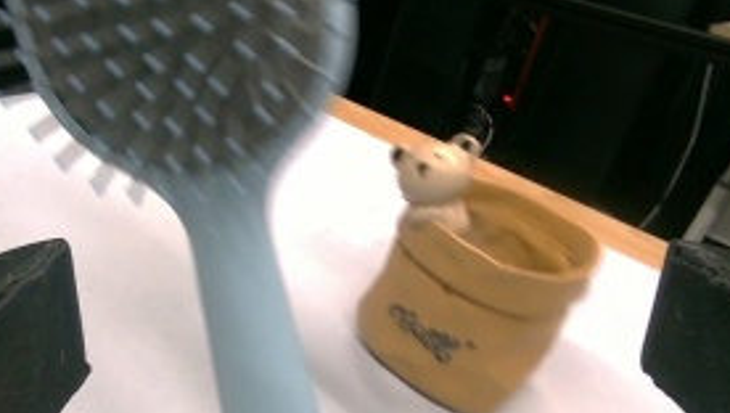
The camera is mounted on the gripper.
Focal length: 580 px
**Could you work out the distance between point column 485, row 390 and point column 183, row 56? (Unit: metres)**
It's about 0.177 metres.

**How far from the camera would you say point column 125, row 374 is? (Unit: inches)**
8.7 inches from the camera.

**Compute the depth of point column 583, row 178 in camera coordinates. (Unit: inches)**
Somewhere near 66.1 inches.

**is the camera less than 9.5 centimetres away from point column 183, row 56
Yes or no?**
no

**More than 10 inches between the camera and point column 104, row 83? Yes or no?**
no

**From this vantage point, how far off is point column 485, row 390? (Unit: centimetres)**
I'd estimate 23.3 centimetres.

